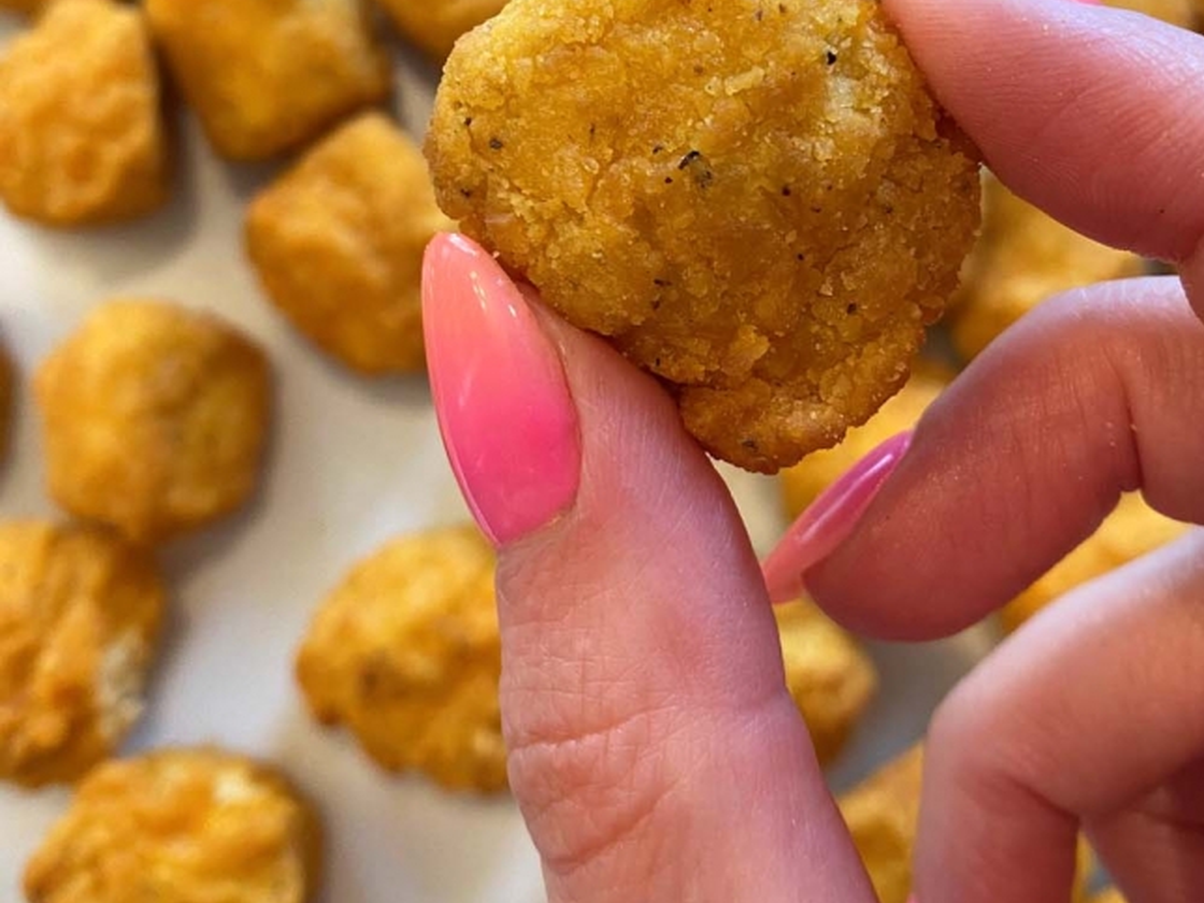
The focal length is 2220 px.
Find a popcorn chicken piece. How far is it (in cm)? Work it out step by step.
Position in the image: (152, 417)
Edges: (118, 530), (187, 307)
Size in the image = sqrt((187 - 118)^2 + (530 - 307)^2) = 233 px
Real size ≈ 2.3 cm
Distance = focal length * real size / size in the image = 2220 * 2.3 / 233 = 21.9 cm
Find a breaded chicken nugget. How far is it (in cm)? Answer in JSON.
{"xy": [713, 171], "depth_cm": 13.8}
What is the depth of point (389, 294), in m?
0.225
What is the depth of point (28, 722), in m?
0.219
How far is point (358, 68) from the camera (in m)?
0.233
